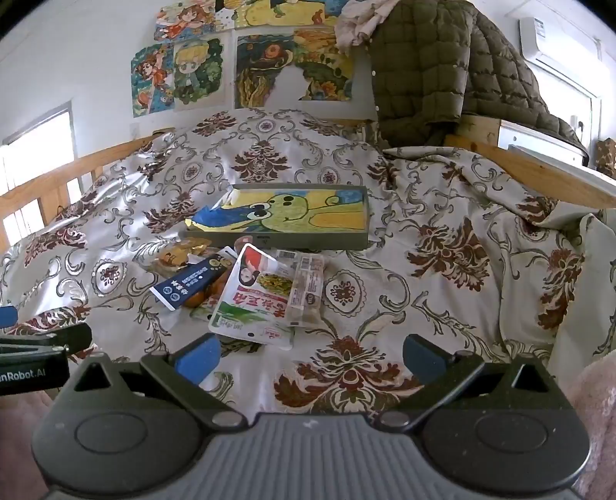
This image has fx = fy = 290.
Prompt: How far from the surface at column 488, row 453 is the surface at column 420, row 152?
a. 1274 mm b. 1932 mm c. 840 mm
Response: c

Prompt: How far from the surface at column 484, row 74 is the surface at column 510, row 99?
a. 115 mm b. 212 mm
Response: a

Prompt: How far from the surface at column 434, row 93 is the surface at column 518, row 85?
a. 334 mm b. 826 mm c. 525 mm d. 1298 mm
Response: a

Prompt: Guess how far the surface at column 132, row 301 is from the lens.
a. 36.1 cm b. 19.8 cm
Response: a

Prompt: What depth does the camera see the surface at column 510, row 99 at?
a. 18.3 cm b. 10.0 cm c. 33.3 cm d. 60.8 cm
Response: d

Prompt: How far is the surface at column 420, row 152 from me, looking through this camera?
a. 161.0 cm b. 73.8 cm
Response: b

